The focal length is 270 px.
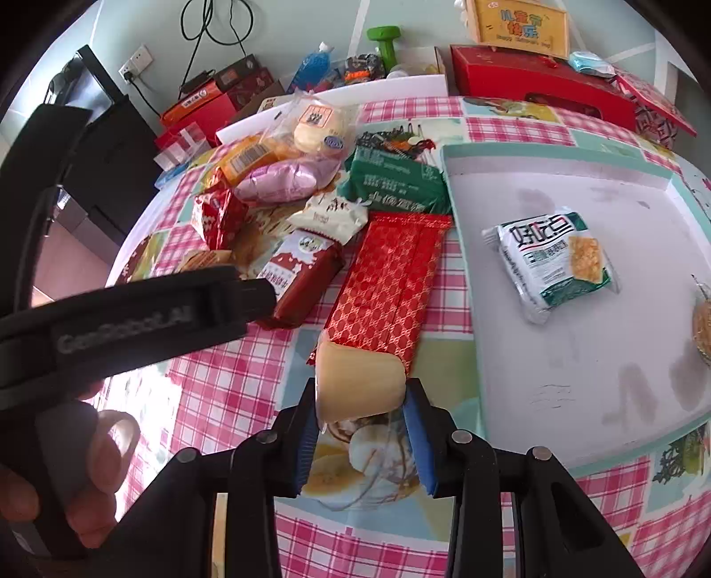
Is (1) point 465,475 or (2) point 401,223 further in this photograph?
(2) point 401,223

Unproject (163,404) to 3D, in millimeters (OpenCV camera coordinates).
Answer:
(-174, 80, 186)

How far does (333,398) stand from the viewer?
0.109 metres

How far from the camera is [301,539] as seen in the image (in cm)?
11.8

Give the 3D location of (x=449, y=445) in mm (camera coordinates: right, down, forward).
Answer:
(27, 40, 73)

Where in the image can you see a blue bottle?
(313,66)

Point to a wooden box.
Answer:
(520, 22)

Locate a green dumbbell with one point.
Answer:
(386, 45)

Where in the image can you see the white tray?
(622,378)

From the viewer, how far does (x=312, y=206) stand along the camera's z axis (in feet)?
0.671

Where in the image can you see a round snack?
(701,324)

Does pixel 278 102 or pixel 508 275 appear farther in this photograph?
pixel 278 102

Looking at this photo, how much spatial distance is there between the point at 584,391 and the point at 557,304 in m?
0.052

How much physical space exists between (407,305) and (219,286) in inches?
4.44

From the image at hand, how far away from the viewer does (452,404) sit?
0.135 m

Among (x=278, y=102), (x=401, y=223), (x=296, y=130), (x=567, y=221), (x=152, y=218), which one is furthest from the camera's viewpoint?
(x=278, y=102)

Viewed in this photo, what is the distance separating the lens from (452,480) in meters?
0.063

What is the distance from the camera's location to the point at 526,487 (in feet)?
0.188

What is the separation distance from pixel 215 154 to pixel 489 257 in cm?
43.7

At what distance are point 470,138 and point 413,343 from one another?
0.725 ft

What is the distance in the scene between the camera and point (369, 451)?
13.5cm

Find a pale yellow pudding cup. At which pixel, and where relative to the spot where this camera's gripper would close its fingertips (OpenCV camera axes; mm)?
(360, 382), offset (-1, -8, -19)

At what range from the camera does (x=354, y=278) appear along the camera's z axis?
17.4cm
